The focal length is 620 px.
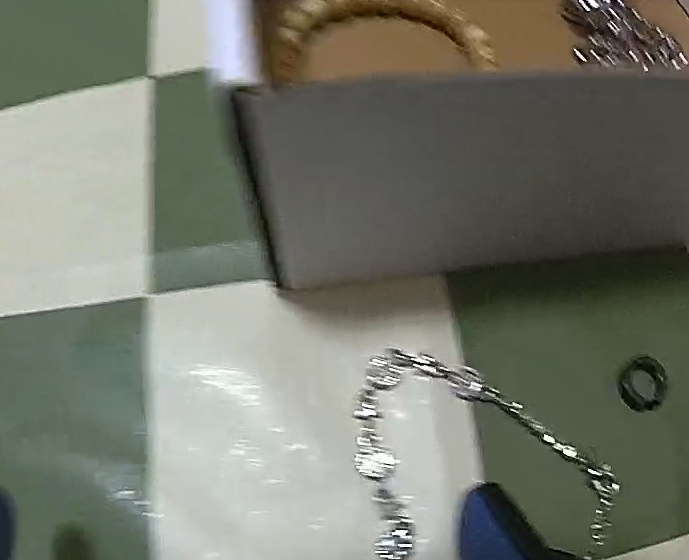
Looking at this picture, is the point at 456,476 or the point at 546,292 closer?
the point at 456,476

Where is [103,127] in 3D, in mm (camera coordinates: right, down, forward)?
(-74, -49, 178)

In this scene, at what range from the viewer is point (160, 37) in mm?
196

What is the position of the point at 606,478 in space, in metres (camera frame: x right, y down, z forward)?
(0.064, 0.045, 0.132)

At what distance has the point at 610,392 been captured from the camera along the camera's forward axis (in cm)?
14.2

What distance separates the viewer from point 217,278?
0.155 m

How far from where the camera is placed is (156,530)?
12.6cm

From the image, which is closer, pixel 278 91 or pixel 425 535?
pixel 278 91

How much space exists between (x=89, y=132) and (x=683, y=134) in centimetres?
16.5

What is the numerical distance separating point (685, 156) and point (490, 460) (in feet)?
0.266

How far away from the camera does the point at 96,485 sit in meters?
0.130

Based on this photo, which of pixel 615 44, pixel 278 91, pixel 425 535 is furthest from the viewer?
pixel 615 44

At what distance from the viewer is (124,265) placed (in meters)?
0.156

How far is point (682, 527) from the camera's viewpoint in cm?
12.6

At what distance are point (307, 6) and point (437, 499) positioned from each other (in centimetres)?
15.3

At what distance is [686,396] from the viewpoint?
14.1 cm

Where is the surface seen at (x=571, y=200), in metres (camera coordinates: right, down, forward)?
(0.051, -0.018, 0.130)

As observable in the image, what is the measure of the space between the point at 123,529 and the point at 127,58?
152 mm

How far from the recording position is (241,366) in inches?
5.67

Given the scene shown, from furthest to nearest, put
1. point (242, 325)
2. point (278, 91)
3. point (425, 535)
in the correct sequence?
point (242, 325) → point (425, 535) → point (278, 91)

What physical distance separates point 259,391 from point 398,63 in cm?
11.0

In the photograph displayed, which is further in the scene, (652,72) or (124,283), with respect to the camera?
(124,283)

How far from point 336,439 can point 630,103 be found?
0.310 ft
